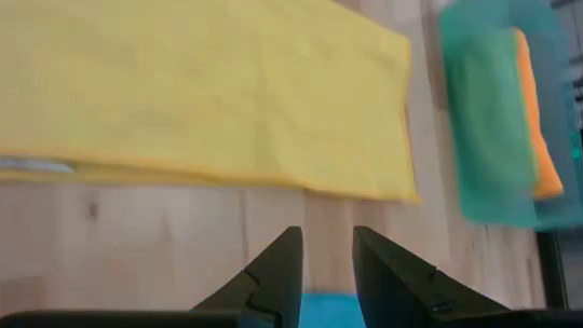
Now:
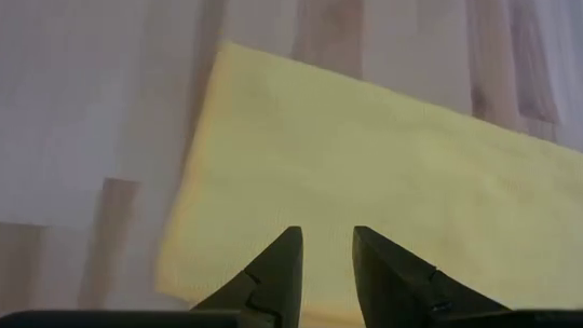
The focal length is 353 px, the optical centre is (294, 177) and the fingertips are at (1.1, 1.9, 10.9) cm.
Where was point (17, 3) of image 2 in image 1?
out of view
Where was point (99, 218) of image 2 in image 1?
out of view
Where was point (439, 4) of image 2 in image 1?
out of view
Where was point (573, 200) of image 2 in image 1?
[370, 64]
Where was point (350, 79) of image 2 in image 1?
out of view
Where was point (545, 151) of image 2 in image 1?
[348, 19]
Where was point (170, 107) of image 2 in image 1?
out of view
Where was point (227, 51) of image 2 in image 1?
out of view
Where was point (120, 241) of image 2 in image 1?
out of view
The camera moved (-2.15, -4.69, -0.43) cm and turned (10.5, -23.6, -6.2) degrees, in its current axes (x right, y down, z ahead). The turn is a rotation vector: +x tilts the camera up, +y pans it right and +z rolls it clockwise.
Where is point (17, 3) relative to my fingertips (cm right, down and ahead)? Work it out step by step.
Same point in image 1: out of view, so can't triangulate
Depth ≈ 17.7 cm
Right of the camera ≈ -14.1 cm
Down from the camera ≈ -8.9 cm
From the fingertips = (right, down, depth) − fingertips = (-14.1, -8.9, 17.7) − (1.1, 1.9, 10.9) = (-15.2, -10.8, 6.8) cm
Between the fingers? no
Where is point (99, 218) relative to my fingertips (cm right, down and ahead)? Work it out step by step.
Same point in image 1: out of view, so can't triangulate
Depth ≈ 16.5 cm
Right of the camera = (x − centre x) × depth ÷ focal length = (99 − 294) × 16.5 ÷ 353 = -9.1 cm
Down from the camera = (y − centre y) × depth ÷ focal length = (218 − 177) × 16.5 ÷ 353 = 1.9 cm
From the fingertips = (right, down, depth) − fingertips = (-9.1, 1.9, 16.5) − (1.1, 1.9, 10.9) = (-10.2, 0.0, 5.6) cm
Between the fingers? no
